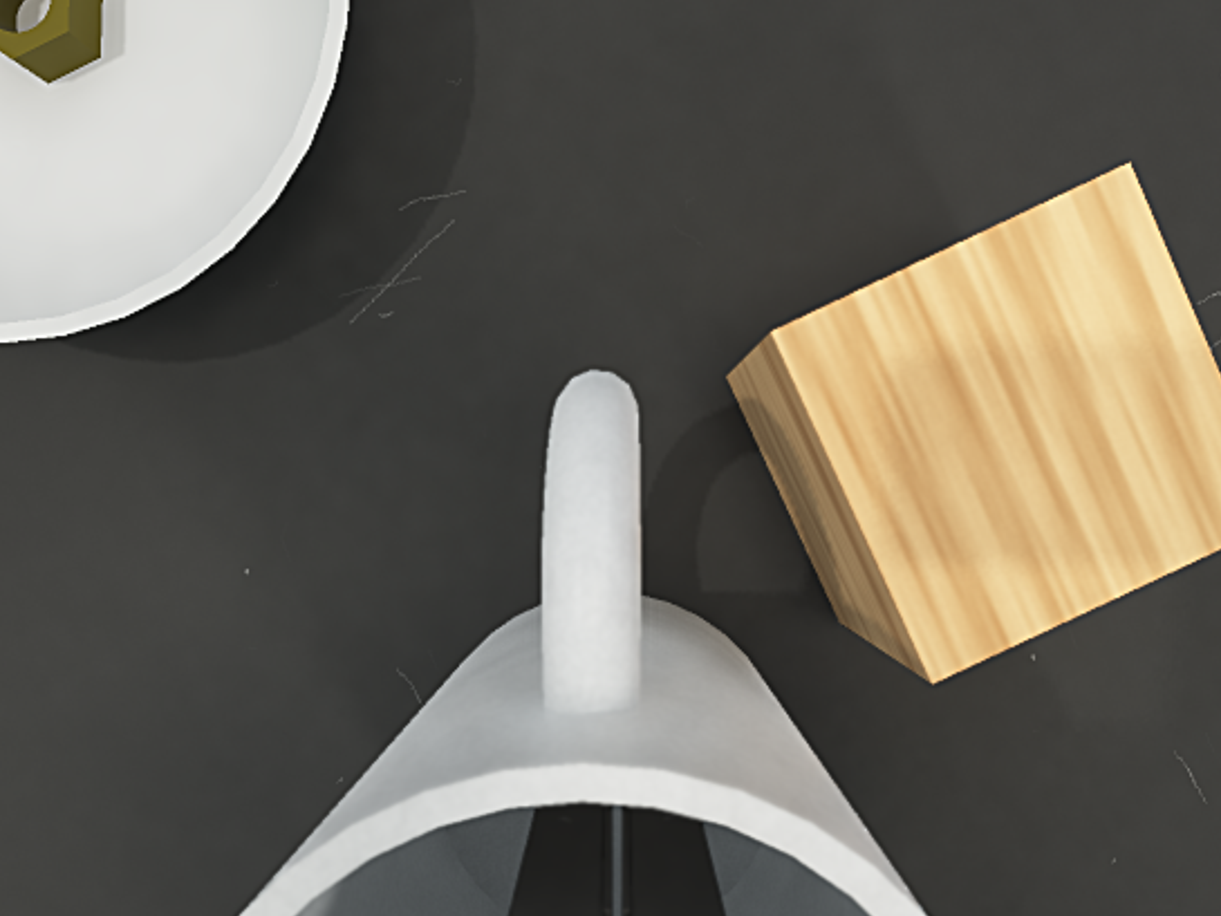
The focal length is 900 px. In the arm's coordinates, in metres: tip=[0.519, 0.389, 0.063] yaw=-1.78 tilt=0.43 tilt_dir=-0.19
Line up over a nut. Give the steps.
Nut: at (50, 41)
Where the gripper would land: (620, 687)
Offset right in the picture: about -0.102 m
Offset up in the picture: about 0.117 m
Picture right, in the arm's axes = (cos(yaw), sin(yaw)) = (cos(-1.78), sin(-1.78)) = (-0.208, -0.978)
Picture up, in the arm's axes = (-sin(yaw), cos(yaw)) = (0.978, -0.208)
Move = offset right * picture right + offset up * picture up = -0.102 * (-0.208, -0.978) + 0.117 * (0.978, -0.208) = (0.136, 0.075) m
Goal = tip + move = (0.519, 0.389) + (0.136, 0.075) = (0.655, 0.464) m
Length of the move = sqrt(0.136^2 + 0.075^2) = 0.155 m
Lined up to begin with (within 0.02 m)? 0.155 >= 0.02, so no
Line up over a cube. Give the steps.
Cube: at (1004, 433)
Where the gripper would land: (620, 687)
Offset right in the picture: about 0.053 m
Offset up in the picture: about 0.047 m
Picture right, in the arm's axes = (cos(yaw), sin(yaw)) = (cos(-1.78), sin(-1.78)) = (-0.208, -0.978)
Picture up, in the arm's axes = (-sin(yaw), cos(yaw)) = (0.978, -0.208)
Move = offset right * picture right + offset up * picture up = 0.053 * (-0.208, -0.978) + 0.047 * (0.978, -0.208) = (0.035, -0.062) m
Goal = tip + move = (0.519, 0.389) + (0.035, -0.062) = (0.554, 0.327) m
Length of the move = sqrt(0.035^2 + (-0.062)^2) = 0.071 m
Lined up to begin with (within 0.02 m)? 0.071 >= 0.02, so no
